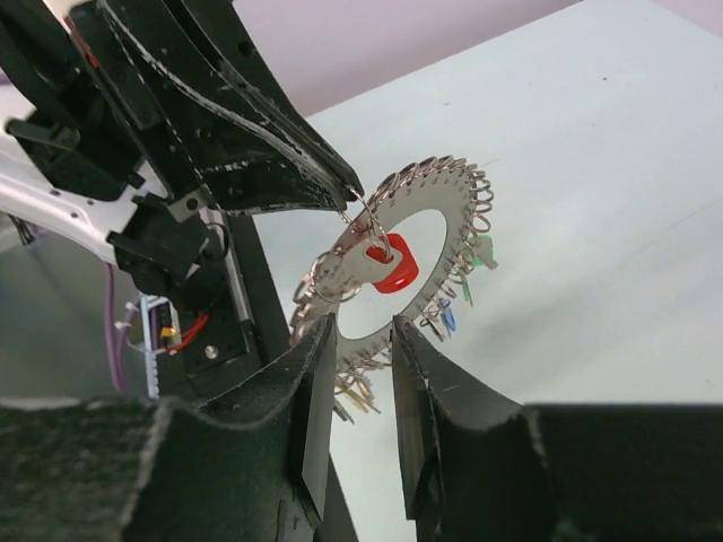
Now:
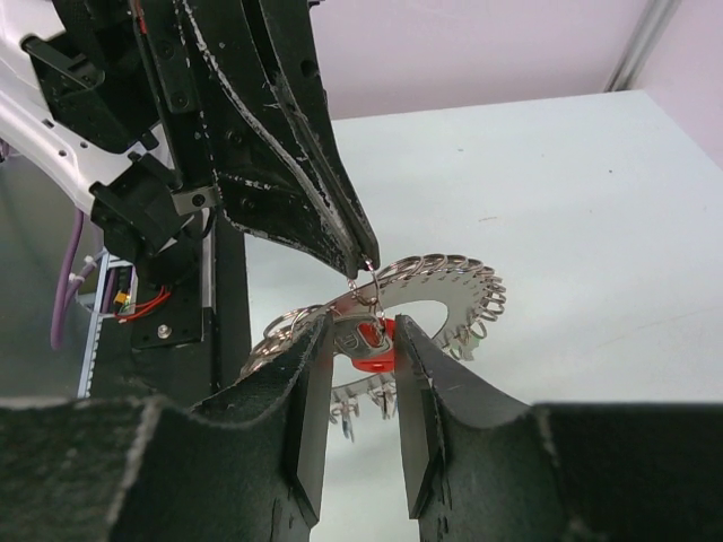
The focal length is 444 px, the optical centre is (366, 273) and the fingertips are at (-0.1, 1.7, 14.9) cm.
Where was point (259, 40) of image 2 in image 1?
[195, 37]
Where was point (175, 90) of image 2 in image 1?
[139, 108]
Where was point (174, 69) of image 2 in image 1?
[132, 90]
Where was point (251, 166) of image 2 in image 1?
[227, 156]
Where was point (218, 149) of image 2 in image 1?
[194, 150]
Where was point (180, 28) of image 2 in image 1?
[124, 50]
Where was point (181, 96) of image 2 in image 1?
[145, 112]
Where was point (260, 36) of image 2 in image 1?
[195, 34]
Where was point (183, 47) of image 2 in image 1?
[133, 67]
